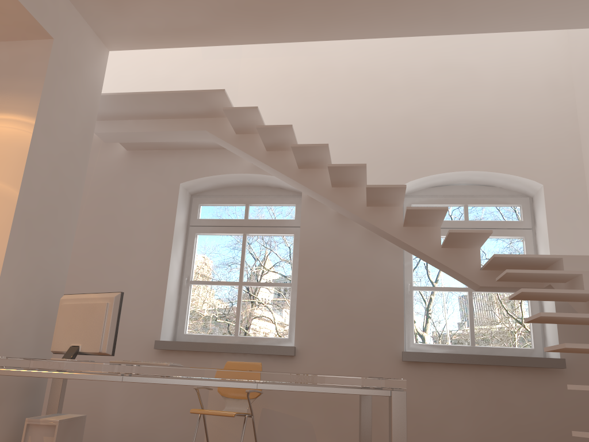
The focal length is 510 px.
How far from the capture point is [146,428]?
4.66 m

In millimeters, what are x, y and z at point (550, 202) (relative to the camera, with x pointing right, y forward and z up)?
(2389, 4755, 169)

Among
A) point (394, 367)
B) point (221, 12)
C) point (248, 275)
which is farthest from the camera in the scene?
point (248, 275)

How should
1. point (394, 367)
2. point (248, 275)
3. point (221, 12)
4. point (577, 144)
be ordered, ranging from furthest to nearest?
point (248, 275), point (577, 144), point (394, 367), point (221, 12)

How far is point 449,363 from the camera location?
175 inches

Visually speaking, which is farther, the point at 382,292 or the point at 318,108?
the point at 318,108

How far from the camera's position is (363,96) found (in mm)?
5372

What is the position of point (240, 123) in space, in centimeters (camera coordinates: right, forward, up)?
(-48, 448, 86)

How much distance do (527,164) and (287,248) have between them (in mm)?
3394

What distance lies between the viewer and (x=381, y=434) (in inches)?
172

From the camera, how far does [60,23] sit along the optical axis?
3.79 metres

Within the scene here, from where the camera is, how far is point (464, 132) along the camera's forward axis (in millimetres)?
5090

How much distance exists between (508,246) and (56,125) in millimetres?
5578

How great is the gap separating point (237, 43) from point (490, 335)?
470 cm

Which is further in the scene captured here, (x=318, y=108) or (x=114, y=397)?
(x=318, y=108)

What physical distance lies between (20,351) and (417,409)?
3.14 m

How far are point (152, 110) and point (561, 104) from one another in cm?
395

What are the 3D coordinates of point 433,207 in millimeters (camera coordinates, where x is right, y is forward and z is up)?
(1022, 3751, 99)

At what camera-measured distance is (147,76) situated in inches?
230

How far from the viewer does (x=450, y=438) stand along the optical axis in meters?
4.28

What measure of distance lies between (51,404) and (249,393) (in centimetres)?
145

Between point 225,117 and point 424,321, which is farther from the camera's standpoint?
point 424,321

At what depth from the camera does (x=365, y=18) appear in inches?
154
